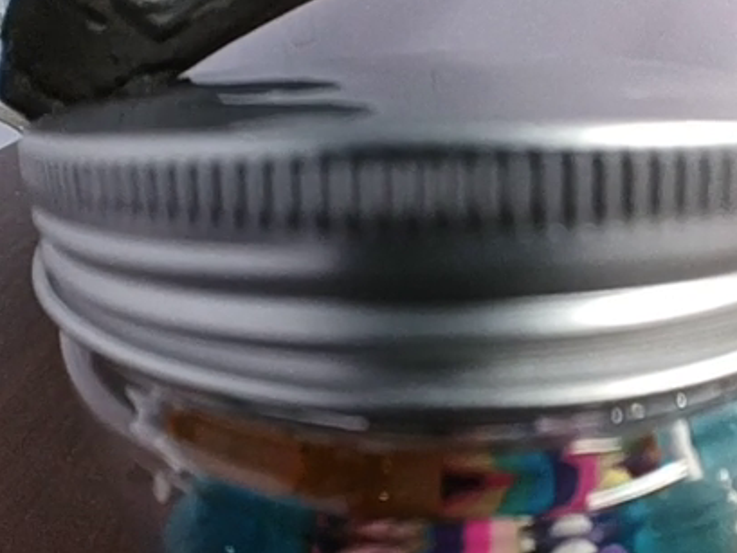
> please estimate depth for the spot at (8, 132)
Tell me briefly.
Estimated at 0.550 m.
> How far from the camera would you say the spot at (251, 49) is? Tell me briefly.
Around 0.588 m.
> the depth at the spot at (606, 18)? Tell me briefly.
The camera is 0.518 m from the spot at (606, 18).
